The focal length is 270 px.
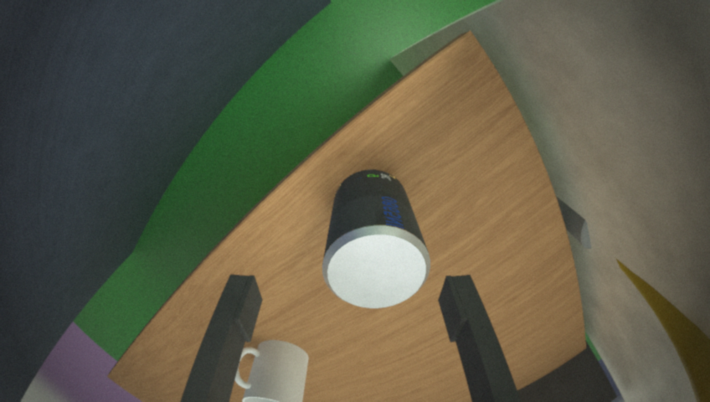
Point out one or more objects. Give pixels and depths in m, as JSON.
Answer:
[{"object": "mug", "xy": [275, 373], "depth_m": 0.329}, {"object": "can", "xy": [374, 242], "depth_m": 0.161}]

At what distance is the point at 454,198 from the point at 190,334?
0.51m

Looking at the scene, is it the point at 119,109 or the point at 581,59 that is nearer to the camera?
the point at 581,59

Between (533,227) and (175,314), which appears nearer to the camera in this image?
(533,227)

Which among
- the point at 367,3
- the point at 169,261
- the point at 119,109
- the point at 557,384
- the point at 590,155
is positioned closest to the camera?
the point at 590,155

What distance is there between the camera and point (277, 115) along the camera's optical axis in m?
0.99

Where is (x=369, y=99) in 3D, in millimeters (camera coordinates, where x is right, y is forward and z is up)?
(55, 960, 384)

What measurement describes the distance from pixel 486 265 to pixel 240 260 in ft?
1.03

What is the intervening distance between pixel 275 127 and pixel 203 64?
49.7 centimetres

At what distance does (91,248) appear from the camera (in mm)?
614

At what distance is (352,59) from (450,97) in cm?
80.0

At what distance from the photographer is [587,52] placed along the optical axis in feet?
0.35

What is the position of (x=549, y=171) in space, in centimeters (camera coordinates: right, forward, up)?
(26.9, 30.1, 4.1)

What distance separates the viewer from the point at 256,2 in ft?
1.48

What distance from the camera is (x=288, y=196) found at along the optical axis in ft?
0.89

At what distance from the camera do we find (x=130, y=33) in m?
0.23

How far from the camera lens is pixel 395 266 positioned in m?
0.17

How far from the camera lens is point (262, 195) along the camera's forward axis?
1142mm
